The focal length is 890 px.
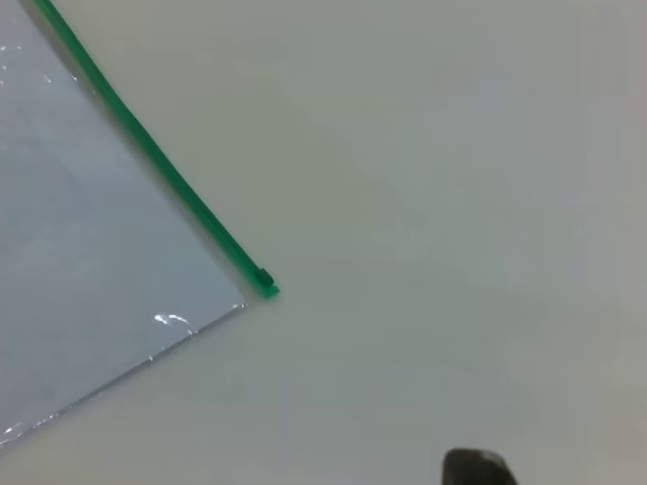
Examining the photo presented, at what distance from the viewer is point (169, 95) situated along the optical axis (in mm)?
620

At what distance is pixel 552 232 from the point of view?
1.947ft

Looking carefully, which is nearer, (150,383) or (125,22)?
(150,383)

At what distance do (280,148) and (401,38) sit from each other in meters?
0.145

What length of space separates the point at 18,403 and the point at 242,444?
4.91 inches

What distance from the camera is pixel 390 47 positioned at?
67.4 centimetres

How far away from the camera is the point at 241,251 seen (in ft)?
1.819

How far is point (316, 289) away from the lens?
1.792 feet

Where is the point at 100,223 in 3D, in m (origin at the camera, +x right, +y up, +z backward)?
(-0.139, 0.012, -0.553)

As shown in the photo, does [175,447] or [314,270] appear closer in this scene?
[175,447]

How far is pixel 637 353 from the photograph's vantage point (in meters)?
0.549

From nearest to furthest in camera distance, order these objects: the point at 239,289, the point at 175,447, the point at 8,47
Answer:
the point at 175,447, the point at 239,289, the point at 8,47

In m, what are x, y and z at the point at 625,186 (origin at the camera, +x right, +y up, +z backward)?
(0.205, 0.038, -0.623)

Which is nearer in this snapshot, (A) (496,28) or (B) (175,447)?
(B) (175,447)

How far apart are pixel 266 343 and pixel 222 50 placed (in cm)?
24.1

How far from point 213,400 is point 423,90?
28.6 cm

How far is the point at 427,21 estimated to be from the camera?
694 mm

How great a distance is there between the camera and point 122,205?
22.15 inches

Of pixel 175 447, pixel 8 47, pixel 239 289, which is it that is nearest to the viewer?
pixel 175 447

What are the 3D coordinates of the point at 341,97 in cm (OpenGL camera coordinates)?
(1.2, 10.3, -63.9)

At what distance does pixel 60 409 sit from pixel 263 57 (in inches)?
11.82

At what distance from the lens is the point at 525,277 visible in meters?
0.570

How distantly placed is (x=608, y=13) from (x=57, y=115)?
1.411ft
